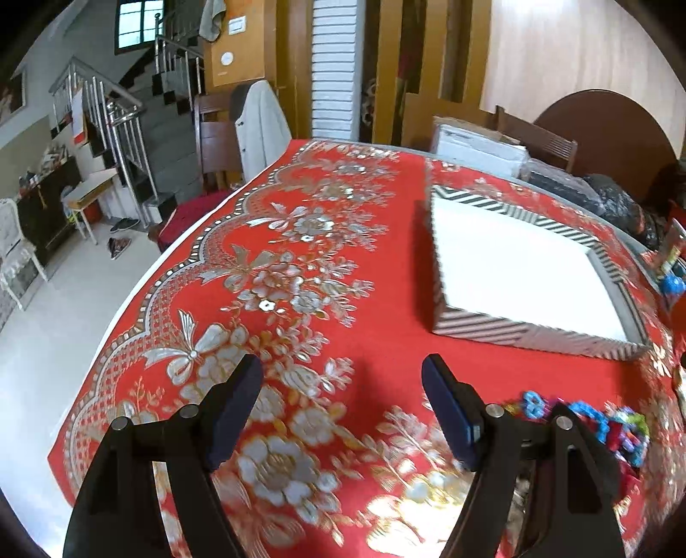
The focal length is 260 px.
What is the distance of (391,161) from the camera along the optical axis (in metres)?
0.493

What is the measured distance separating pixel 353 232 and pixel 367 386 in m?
0.188

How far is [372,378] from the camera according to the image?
184 mm

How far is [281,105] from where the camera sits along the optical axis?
89.1 centimetres

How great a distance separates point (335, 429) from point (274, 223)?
0.252m

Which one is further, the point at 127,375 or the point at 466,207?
the point at 466,207

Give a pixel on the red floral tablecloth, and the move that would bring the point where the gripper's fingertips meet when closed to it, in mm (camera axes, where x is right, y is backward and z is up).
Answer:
[308,266], offset (-35, -134, 57)

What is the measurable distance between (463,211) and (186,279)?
370 mm

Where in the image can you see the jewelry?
(600, 425)

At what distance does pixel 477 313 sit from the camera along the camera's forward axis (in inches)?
7.02

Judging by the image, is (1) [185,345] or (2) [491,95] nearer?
(1) [185,345]

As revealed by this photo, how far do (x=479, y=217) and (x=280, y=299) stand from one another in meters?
0.302

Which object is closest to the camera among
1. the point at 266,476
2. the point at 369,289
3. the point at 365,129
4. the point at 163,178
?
the point at 266,476

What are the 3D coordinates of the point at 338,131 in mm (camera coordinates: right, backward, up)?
(-22, -1011, 689)

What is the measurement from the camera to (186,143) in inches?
81.12

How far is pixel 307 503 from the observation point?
0.394ft

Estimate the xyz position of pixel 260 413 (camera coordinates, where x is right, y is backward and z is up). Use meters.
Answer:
(-0.058, -0.161, -0.086)

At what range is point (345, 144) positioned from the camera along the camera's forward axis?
1.693 ft

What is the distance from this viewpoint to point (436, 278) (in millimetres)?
221

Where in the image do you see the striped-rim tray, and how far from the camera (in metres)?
[476, 331], 0.192 metres
